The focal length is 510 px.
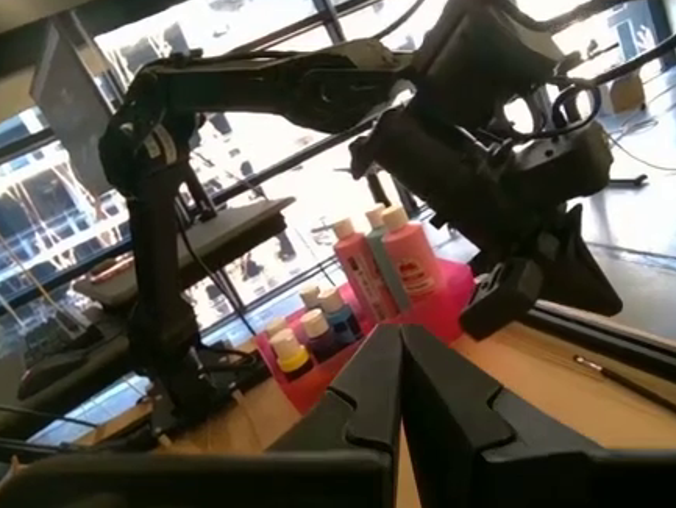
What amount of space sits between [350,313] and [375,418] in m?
0.549

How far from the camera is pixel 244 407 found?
661 mm

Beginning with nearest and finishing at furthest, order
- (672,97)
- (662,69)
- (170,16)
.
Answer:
1. (170,16)
2. (672,97)
3. (662,69)

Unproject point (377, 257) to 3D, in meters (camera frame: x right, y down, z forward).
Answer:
(0.048, 0.004, 0.612)

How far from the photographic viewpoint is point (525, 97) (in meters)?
0.311

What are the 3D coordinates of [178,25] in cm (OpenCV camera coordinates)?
(-103.4, -148.5, 333.6)

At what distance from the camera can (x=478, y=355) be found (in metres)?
0.533

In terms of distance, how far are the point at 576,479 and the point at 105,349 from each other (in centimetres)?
104.1

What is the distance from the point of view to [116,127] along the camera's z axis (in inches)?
18.55

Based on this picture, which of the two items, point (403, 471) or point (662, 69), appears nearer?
point (403, 471)

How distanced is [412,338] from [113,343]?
1.004m

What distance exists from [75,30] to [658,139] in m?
3.740

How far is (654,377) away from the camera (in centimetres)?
39.2

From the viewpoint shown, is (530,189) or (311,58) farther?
(311,58)

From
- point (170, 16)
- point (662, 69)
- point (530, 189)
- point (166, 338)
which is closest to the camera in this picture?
point (530, 189)

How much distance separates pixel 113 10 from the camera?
313.7 cm

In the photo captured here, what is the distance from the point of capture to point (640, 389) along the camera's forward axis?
385 mm

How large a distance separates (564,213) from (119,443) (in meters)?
0.623

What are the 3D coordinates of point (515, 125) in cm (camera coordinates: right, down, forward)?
(11.8, -8.5, 33.2)

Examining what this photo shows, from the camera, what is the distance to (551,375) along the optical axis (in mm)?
452

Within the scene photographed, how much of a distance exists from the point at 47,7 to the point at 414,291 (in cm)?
327.8

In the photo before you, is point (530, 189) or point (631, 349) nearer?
point (530, 189)

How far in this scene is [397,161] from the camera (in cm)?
34.5
